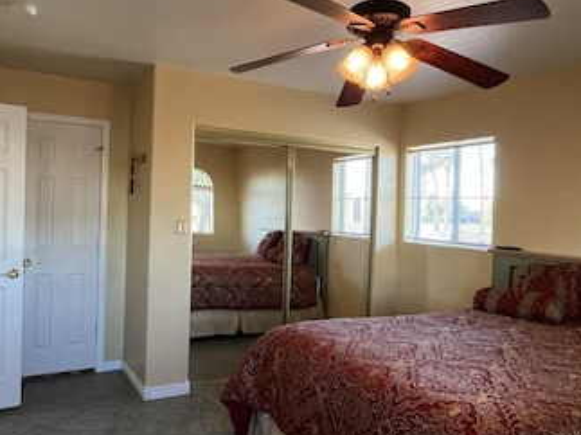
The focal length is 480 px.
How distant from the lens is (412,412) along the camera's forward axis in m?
1.67

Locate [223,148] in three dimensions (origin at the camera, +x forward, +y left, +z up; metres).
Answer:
(3.98, 0.58, 0.58)

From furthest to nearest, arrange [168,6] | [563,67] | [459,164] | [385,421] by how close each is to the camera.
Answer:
[459,164]
[563,67]
[168,6]
[385,421]

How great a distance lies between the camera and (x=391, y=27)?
1933mm

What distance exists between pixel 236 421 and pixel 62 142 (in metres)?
2.66

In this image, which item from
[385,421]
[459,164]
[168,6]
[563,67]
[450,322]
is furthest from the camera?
[459,164]

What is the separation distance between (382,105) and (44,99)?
296 cm

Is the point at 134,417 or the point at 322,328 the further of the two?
the point at 134,417

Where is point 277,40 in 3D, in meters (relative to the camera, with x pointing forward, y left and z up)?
(2.88, 0.09, 1.07)

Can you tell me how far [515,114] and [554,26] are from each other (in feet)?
3.78

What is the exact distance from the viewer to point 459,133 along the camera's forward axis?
13.5 feet

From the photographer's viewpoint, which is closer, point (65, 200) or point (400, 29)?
point (400, 29)

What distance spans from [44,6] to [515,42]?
266cm

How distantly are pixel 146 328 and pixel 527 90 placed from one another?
131 inches

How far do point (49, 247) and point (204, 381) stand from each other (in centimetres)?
168

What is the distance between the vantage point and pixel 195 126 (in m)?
3.58

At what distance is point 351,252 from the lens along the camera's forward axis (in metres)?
4.49

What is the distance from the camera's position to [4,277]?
3134 millimetres

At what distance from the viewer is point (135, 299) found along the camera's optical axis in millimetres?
3744

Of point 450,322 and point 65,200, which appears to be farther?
point 65,200

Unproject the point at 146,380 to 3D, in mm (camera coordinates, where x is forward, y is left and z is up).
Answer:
(3448, 1073, -1197)

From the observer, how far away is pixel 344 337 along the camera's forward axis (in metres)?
2.37

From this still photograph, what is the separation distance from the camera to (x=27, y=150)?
3.73 meters
